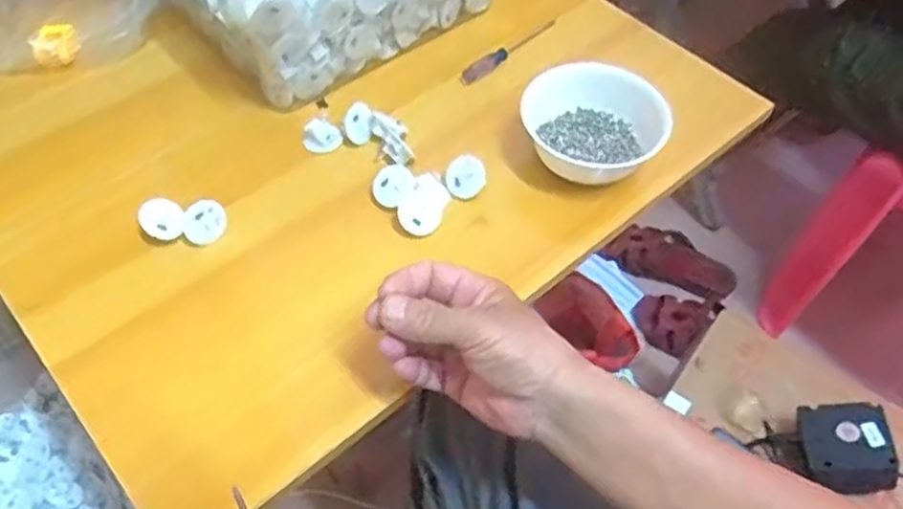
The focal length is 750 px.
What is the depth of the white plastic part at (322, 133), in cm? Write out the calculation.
Edges: (302, 136), (343, 136)
Real span ≈ 3.4 cm
Apparent span = 343 - 302 = 41 px
Distance from the camera = focal length · real span / apparent span = 750 · 3.4 / 41 = 62.2 cm
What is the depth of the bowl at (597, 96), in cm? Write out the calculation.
Edges: (521, 122), (673, 122)
Real span ≈ 12.4 cm
Apparent span = 673 - 521 = 152 px
Distance from the camera = focal length · real span / apparent span = 750 · 12.4 / 152 = 61.2 cm
